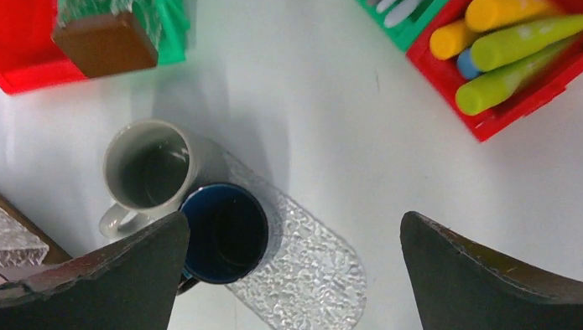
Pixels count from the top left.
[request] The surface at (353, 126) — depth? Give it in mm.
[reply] 398 mm.
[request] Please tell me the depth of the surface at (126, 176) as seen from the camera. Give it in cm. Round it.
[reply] 37 cm.
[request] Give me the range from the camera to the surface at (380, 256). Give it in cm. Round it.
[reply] 37 cm.
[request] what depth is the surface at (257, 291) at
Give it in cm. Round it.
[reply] 38 cm.
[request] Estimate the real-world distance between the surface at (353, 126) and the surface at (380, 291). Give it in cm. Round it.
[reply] 18 cm.
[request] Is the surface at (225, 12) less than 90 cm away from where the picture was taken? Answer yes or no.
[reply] Yes.
